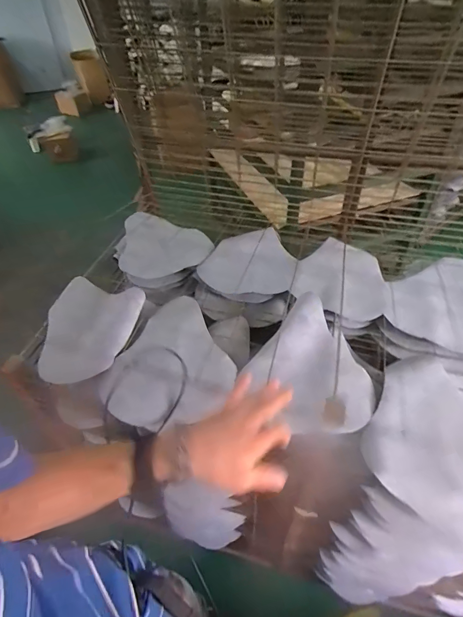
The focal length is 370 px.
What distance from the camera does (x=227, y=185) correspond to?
107.9cm

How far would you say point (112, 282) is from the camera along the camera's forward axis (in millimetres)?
909

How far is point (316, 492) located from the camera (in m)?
0.754

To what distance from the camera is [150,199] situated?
115.0 cm

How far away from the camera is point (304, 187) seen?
1015mm

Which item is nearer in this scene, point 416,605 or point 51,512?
point 51,512

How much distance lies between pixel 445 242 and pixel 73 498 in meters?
1.059

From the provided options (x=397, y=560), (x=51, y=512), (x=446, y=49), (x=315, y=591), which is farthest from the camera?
(x=315, y=591)

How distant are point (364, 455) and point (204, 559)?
2.954 feet

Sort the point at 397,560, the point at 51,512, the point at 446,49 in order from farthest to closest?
the point at 397,560 > the point at 446,49 > the point at 51,512

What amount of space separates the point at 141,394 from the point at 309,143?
28.34 inches

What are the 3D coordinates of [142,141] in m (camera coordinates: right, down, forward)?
(-0.248, -0.466, 1.016)

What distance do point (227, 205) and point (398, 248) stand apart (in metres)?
0.517

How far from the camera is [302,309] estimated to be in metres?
0.758

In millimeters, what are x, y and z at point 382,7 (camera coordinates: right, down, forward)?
(261, -520, 631)

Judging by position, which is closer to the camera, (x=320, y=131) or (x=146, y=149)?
(x=320, y=131)

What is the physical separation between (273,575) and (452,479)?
35.32 inches

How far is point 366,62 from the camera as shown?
733 mm

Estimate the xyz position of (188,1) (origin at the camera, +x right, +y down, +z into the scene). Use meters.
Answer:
(-0.086, -0.611, 0.727)

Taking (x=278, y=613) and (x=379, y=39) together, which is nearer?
(x=379, y=39)

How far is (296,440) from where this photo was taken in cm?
77.9

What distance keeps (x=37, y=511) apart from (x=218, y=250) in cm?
68.5

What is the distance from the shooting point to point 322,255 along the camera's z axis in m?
0.905
